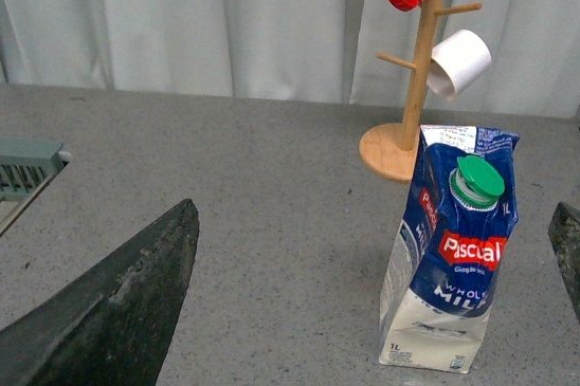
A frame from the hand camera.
To point right at the milk near (451,249), I need to shift 6.0 centimetres right and 11.3 centimetres down.
The depth of the milk near (451,249) is 24.8 centimetres.
